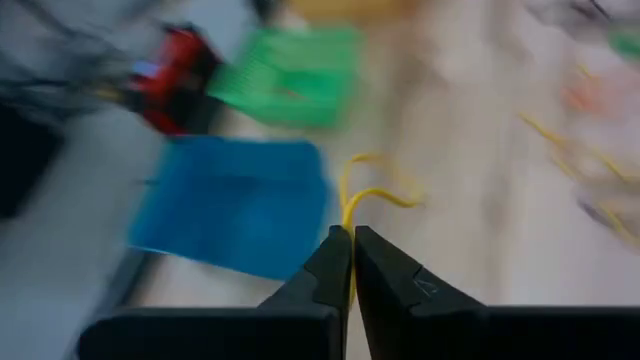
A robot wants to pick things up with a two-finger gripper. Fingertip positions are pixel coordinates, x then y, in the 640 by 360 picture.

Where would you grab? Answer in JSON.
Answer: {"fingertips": [[214, 134], [223, 177]]}

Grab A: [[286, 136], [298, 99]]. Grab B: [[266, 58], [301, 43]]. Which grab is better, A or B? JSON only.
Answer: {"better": "A", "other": "finger_hits_object"}

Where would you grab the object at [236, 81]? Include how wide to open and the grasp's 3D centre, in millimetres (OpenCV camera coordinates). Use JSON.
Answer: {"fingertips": [[332, 80], [370, 78]], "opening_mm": 47, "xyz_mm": [32, -118, 369]}

